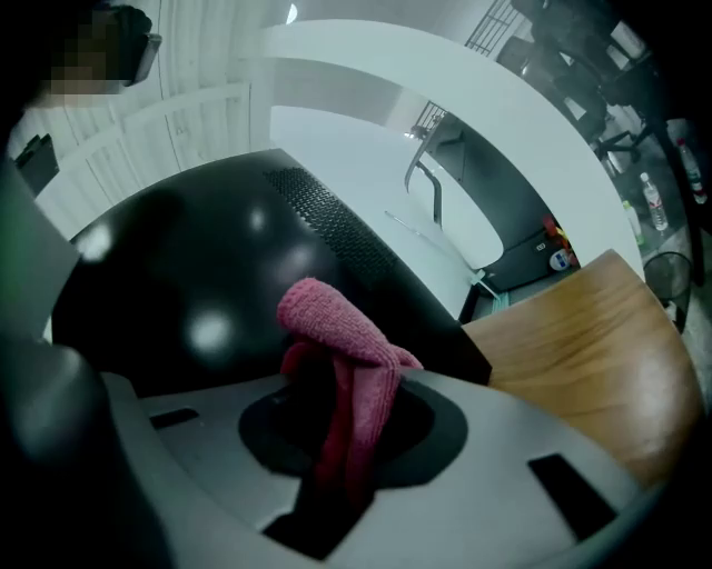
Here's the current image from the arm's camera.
Would you say the pink cloth at <339, 333> sits under 7 inches away from the camera? (Y/N)
Y

Looking at this photo, is the spot at pixel <472, 219> farther from the camera than the spot at pixel <460, 308>? (Y/N)
N

Which sits closer to the camera, the spot at pixel <483, 298> or the spot at pixel <335, 227>, in this frame?
spot at pixel <335, 227>

Where along the depth axis is the spot at pixel <354, 336>, counting from the camera in inches? Number only.
2.9

From where this photo was taken, how far away is the spot at pixel <387, 236> in inches? Number only.
47.4

